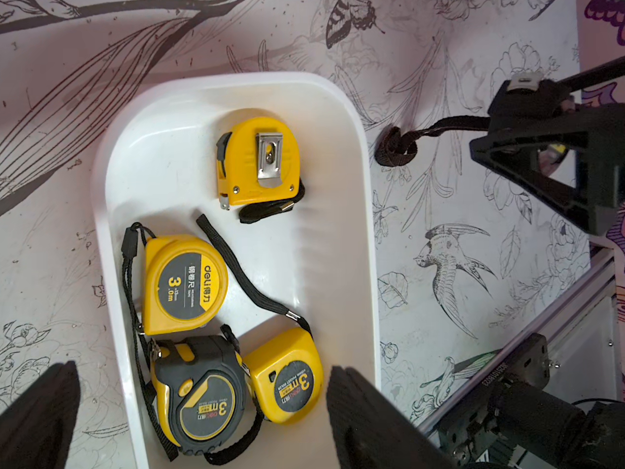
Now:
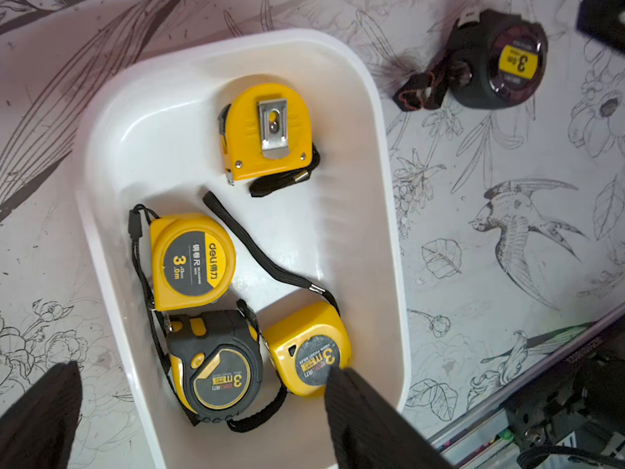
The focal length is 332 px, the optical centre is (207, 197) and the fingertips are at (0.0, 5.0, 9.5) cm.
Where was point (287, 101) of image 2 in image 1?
[283, 135]
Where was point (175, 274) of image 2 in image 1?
[168, 295]
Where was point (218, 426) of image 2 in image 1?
[196, 460]
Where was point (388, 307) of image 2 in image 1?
[364, 331]
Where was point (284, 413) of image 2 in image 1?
[261, 442]
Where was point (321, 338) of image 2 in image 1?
[298, 364]
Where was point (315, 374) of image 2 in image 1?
[292, 400]
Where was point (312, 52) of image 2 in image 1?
[312, 95]
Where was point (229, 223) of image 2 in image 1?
[219, 247]
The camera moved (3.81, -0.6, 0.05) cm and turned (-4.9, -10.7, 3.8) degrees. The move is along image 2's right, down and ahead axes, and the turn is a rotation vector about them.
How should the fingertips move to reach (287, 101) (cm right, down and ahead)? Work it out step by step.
In image 1: (283, 135)
Lens distortion: small
Without the rotation = (283, 135) rotated by (4.9, 10.7, -3.8) degrees = (349, 93)
Disparity in x = 349 - 287 = 62 px
Pixels from centre = 349 - 207 = 142 px
Depth = (focal length * move right - pixels from centre * move ahead) / disparity = (332 * 3.81 - 142 * 0.05) / 62 = (1264.92 - 7.1) / 62 = 1257.82 / 62 = 20.3 cm
Right of the camera ~ 4.9 cm
Down from the camera ~ -5.5 cm
From the fingertips = (right, down, depth) - fingertips = (4.9, -5.5, 20.3) - (0.0, 5.0, 9.5) = (4.9, -10.5, 10.8) cm
Between the fingers? no
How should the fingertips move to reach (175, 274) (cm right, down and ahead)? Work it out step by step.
In image 1: (168, 295)
Lens distortion: small
Without the rotation = (168, 295) rotated by (4.9, 10.7, -3.8) degrees = (236, 265)
Disparity in x = 236 - 175 = 61 px
Pixels from centre = 236 - 207 = 29 px
Depth = (focal length * move right - pixels from centre * move ahead) / disparity = (332 * 3.81 - 29 * 0.05) / 61 = (1264.92 - 1.45) / 61 = 1263.47 / 61 = 20.7 cm
Right of the camera ~ -2.0 cm
Down from the camera ~ 4.5 cm
From the fingertips = (right, down, depth) - fingertips = (-2.0, 4.5, 20.7) - (0.0, 5.0, 9.5) = (-2.0, -0.5, 11.2) cm
Between the fingers? no
